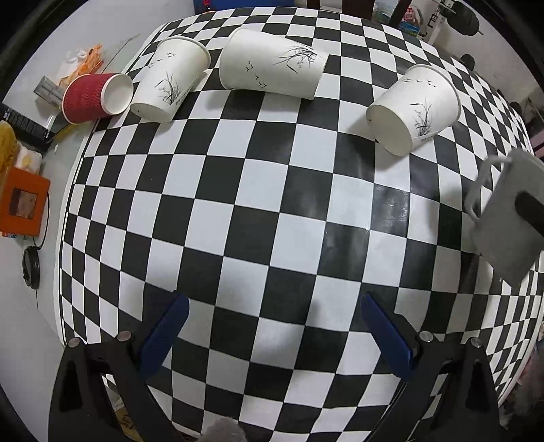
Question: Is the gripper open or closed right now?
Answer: Open

Question: How far from the camera would you say the checkered table seen at (x=258, y=211) is? Give it in inches. Leave out the unit.
Answer: 8.4

Question: Under 5in from the camera, point (x=340, y=86)?
Answer: no

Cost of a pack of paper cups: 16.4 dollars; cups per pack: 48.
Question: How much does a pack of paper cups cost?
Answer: A pack of paper cups costs 16.4 dollars.

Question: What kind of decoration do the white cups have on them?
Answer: Dark, grass-like plant drawings

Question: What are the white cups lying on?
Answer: The checkered table

